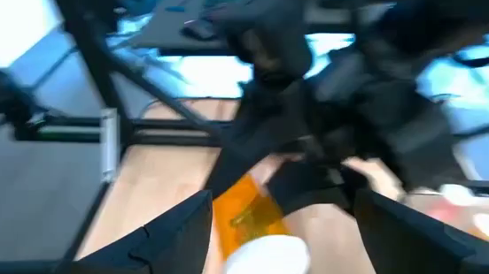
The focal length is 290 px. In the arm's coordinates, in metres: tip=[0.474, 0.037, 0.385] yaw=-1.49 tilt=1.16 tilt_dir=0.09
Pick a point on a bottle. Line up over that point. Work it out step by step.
Bottle: at (253, 232)
Where the gripper would land: (281, 266)
Offset right in the image ≈ -0.015 m
Offset up in the image ≈ 0.013 m
Image right, in the arm's axes = (cos(yaw), sin(yaw)) = (cos(-1.49), sin(-1.49)) = (0.081, -0.997)
Image up, in the arm's axes = (-sin(yaw), cos(yaw)) = (0.997, 0.081)
Move = offset right · image right + offset up · image up = -0.015 · (0.081, -0.997) + 0.013 · (0.997, 0.081) = (0.012, 0.016) m
Goal = tip + move = (0.474, 0.037) + (0.012, 0.016) = (0.486, 0.053) m
Distance to move = √(0.012² + 0.016²) = 0.02000 m
Lined up already (within 0.02 m)? 0.02000 ≥ 0.02, so no
